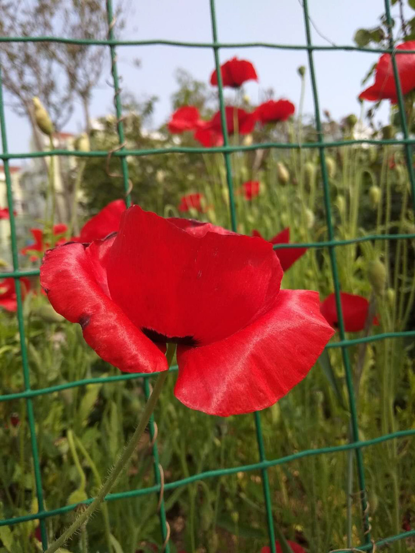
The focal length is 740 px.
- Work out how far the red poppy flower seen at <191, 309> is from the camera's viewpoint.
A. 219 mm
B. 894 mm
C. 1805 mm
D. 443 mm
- A.
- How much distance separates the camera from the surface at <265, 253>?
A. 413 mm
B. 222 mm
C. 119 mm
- B.
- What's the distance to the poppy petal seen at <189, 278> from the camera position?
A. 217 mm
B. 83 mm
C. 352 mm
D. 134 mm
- A.
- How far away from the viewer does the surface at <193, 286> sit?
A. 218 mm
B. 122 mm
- A.
